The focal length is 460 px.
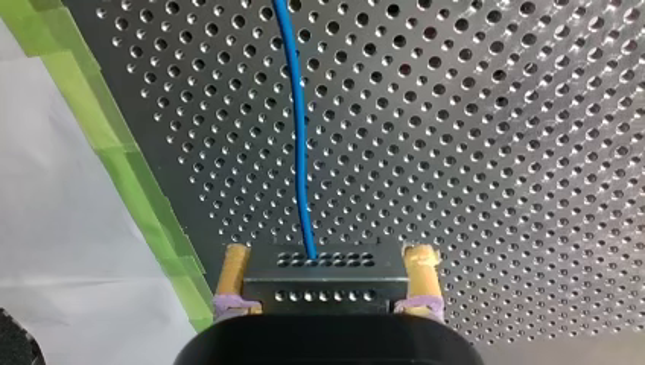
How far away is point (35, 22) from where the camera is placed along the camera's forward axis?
1.053 feet

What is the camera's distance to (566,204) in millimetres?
372

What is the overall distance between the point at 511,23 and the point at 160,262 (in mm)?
371

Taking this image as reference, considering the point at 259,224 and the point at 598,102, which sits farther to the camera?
the point at 259,224

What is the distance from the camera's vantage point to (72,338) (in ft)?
1.872

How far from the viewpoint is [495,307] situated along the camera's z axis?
451 millimetres

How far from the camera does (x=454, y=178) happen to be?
37.0cm

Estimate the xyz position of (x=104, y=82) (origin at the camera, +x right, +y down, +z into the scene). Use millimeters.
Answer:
(-165, -84, 344)

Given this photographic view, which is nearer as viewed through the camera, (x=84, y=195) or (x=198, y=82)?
(x=198, y=82)

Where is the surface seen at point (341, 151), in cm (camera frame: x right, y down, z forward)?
(1.3, -3.5, 35.9)

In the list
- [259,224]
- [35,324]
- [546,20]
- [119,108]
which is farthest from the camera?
[35,324]

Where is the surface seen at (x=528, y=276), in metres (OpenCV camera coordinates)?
(0.186, 0.073, 0.418)

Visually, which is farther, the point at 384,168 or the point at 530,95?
the point at 384,168

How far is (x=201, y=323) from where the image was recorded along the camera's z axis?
508 millimetres

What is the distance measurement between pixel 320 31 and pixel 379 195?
0.144 meters

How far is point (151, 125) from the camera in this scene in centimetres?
36.2

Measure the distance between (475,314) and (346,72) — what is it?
28.0cm

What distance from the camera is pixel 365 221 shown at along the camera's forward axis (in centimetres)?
39.8

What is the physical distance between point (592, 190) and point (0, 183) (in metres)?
0.512

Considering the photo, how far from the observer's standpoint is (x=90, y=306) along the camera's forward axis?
52.3 centimetres

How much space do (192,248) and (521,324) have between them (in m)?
0.332

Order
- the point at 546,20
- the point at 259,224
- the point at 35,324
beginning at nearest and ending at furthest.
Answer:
the point at 546,20
the point at 259,224
the point at 35,324

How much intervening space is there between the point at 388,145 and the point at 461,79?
0.071 meters
